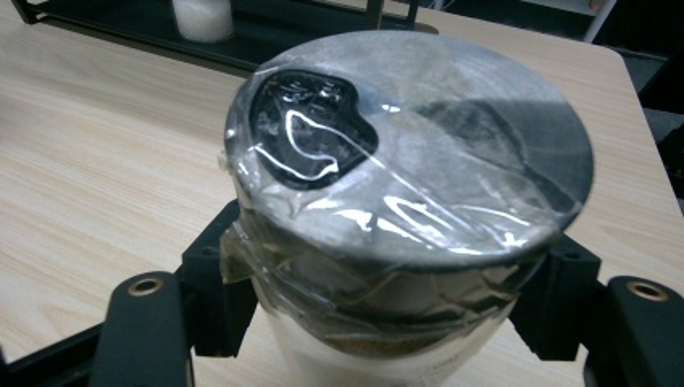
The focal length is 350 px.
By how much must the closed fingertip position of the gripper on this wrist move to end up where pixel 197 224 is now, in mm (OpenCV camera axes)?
(-102, 14, 115)

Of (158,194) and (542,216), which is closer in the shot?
(542,216)

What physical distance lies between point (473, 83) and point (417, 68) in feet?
0.040

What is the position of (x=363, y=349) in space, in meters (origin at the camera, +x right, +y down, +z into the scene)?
(0.004, 0.029, 0.066)

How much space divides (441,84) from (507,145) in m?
0.019

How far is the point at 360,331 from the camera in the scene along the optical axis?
0.204 ft

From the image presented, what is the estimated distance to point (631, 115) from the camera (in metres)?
0.358

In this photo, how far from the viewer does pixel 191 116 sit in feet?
0.992

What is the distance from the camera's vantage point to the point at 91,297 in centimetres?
18.9

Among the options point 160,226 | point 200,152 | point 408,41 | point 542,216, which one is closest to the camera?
point 542,216

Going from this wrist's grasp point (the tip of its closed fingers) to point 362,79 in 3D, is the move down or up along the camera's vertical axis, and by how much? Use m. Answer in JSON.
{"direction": "up", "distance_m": 0.030}

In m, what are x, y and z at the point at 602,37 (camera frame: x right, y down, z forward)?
(1.435, -0.854, 1.912)

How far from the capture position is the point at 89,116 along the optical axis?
0.291 m

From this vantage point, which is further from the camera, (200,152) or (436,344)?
(200,152)

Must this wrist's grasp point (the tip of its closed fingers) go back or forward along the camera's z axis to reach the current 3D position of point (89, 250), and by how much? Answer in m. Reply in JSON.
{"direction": "forward", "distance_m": 0.096}

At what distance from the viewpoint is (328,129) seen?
0.065 m

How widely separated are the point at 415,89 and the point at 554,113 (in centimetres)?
2.8

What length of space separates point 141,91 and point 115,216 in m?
0.151

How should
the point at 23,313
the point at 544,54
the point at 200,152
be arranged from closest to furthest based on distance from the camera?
the point at 23,313 < the point at 200,152 < the point at 544,54

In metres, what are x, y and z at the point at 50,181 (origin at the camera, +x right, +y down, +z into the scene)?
(-0.202, -0.008, 0.241)

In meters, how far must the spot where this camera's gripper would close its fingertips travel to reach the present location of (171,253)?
0.152

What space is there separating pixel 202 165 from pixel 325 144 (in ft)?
0.737

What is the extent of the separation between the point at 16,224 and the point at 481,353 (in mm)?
284

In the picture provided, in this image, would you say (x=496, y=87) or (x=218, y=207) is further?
(x=218, y=207)

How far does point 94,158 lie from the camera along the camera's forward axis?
0.852 ft

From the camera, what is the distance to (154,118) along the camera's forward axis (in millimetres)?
297

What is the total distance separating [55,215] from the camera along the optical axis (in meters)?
0.223
